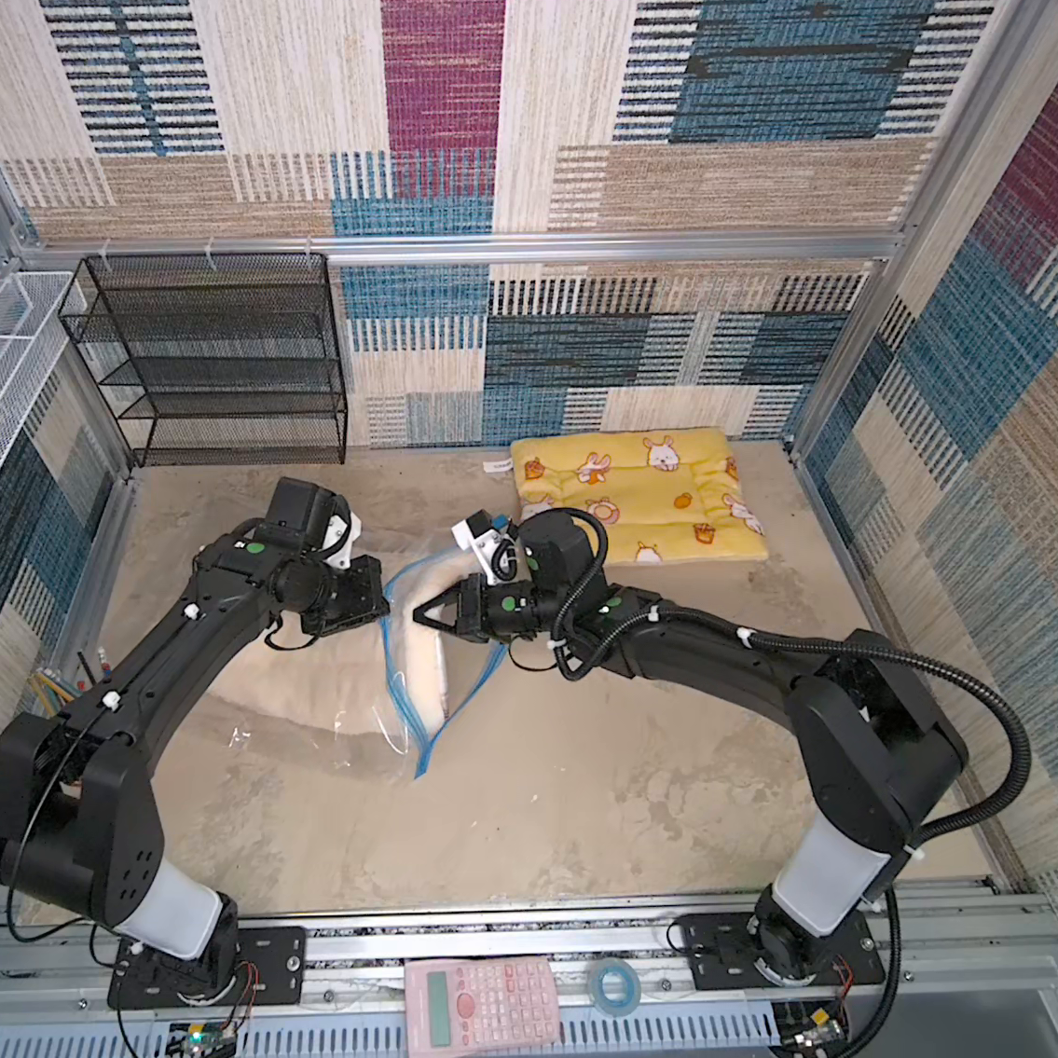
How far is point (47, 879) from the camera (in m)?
0.44
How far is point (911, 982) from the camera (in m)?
0.74
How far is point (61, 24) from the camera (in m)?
0.75
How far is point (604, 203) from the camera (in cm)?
92.9
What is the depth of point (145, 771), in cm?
44.3
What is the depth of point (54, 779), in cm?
48.5
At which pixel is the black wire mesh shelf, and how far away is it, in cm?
(203, 360), 110.8 cm
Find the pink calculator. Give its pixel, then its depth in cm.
(451, 1006), 71.5 cm
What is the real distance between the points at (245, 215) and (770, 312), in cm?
77.3
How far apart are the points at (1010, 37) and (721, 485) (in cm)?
61.8
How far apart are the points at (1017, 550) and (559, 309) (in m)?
0.65
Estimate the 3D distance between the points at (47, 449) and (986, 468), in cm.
124.6
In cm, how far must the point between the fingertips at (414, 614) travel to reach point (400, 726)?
12.7
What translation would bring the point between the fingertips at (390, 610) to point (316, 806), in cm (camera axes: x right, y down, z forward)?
-9.0, 23.9, 0.6
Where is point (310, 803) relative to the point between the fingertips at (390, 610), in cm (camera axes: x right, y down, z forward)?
-9.7, 23.7, 1.1
